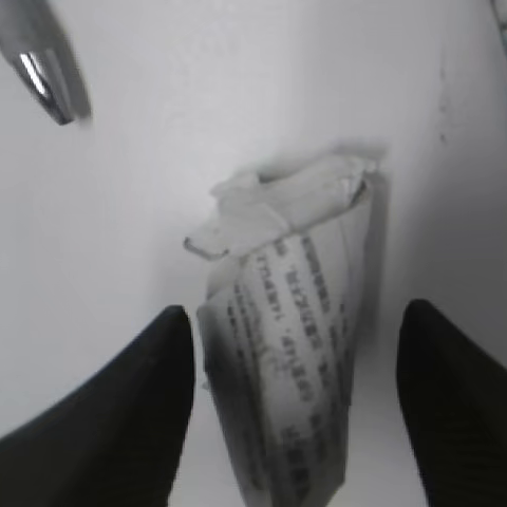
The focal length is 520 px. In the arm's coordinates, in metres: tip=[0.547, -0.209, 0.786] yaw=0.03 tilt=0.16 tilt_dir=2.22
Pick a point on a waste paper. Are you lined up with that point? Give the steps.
Waste paper: pixel (280, 350)
Spot straight below the gripper: (296, 342)
Offset right in the picture ≈ -0.001 m
Offset up in the picture ≈ 0.015 m
Picture right, in the arm's axes = (cos(yaw), sin(yaw)) = (cos(0.03), sin(0.03)) = (1.000, 0.030)
Picture up, in the arm's axes = (-sin(yaw), cos(yaw)) = (-0.030, 1.000)
Move = offset right × picture right + offset up × picture up = -0.001 × (1.000, 0.030) + 0.015 × (-0.030, 1.000) = (-0.001, 0.015) m
New position = tip + move = (0.547, -0.209) + (-0.001, 0.015) = (0.546, -0.194) m
Length of the move = √((-0.001)² + 0.015²) = 0.015 m
Lined up (within 0.02 m)? 0.015 < 0.02, so yes
